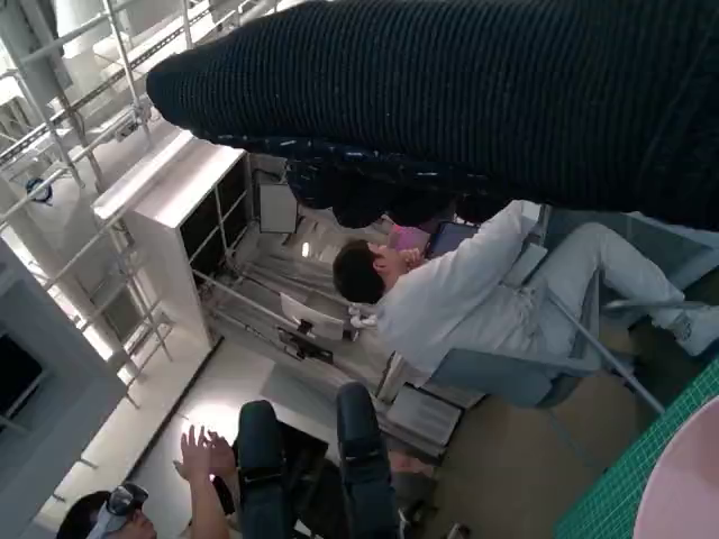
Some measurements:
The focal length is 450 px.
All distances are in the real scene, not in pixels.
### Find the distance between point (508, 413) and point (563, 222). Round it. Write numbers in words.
one hundred eighty-two centimetres

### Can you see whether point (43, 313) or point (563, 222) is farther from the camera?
point (43, 313)

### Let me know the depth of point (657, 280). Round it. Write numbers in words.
one hundred forty-two centimetres

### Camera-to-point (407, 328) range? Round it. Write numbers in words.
one hundred forty centimetres

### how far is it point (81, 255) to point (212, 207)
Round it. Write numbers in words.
one hundred sixty-seven centimetres

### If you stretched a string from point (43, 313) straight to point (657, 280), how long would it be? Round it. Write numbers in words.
two hundred eighty-three centimetres

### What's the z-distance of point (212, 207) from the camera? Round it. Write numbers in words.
four hundred thirty-seven centimetres

